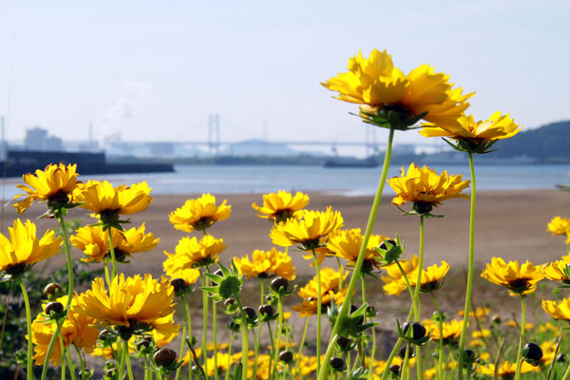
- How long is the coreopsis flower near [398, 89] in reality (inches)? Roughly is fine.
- 2 in
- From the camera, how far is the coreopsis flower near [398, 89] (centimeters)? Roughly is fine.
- 37 cm
